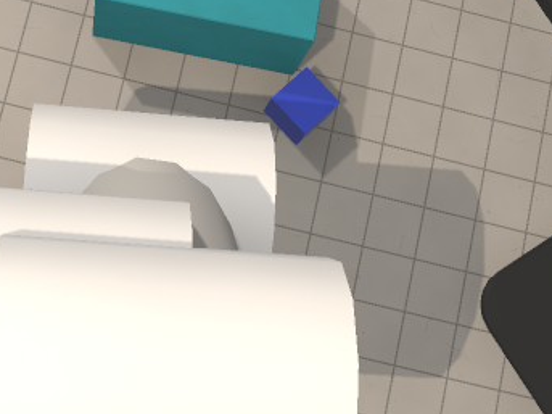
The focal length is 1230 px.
Operator: Quick one: depth of the block at (x=301, y=105)?
Robot: about 756 millimetres
Operator: How far back from the lens is the spot at (x=507, y=302)?
Robot: about 777 millimetres
Operator: How far does the camera sit from the spot at (x=197, y=152)?
Robot: about 533 millimetres
Operator: how far is it the block at (x=301, y=105) to the spot at (x=110, y=26)
Robot: about 127 millimetres
Operator: Can you tell how much farther the camera is from the spot at (x=247, y=168) than from the spot at (x=28, y=269)?
Robot: about 174 millimetres
Operator: How much is the distance from the spot at (x=197, y=152) to the spot at (x=258, y=139)?
Robot: about 30 millimetres
